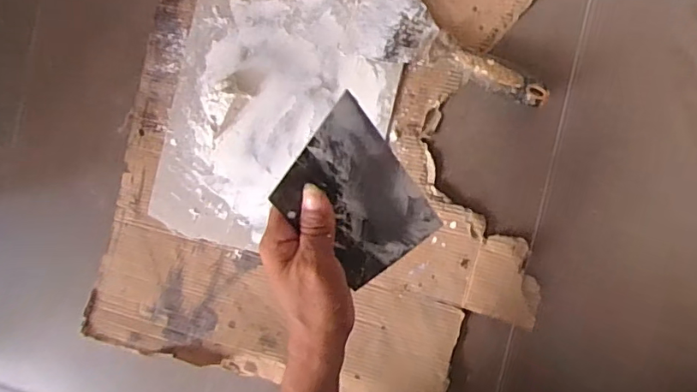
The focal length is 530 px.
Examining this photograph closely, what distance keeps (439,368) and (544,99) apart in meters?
0.282

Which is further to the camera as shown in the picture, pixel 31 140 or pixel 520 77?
pixel 31 140

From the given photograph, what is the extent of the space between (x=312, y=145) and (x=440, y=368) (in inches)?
11.05

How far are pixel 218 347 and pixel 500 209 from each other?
0.331 m

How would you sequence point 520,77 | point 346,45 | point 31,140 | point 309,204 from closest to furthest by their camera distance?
point 309,204, point 520,77, point 346,45, point 31,140

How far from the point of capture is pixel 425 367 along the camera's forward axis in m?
0.533

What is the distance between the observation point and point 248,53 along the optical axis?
0.569 m

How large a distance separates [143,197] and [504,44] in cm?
42.4

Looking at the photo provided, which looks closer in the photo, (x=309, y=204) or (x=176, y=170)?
(x=309, y=204)

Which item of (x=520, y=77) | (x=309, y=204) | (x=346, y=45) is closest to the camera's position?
(x=309, y=204)

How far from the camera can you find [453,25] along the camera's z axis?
524 mm

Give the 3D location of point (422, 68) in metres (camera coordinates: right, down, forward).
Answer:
(0.075, -0.129, 0.531)

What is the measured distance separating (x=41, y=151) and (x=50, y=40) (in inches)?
5.99

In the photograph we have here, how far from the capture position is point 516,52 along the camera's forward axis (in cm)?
52.0

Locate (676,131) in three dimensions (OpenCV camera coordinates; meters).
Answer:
(0.314, -0.062, 0.505)

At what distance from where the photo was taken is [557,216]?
20.53 inches

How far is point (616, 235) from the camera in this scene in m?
0.520

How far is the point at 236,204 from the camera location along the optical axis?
0.571 metres

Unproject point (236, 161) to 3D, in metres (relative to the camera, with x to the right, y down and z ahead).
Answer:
(-0.121, -0.037, 0.568)

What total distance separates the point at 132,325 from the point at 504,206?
42.1 cm

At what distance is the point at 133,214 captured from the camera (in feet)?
1.992

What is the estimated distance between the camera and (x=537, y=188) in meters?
0.517

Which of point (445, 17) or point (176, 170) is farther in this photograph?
point (176, 170)
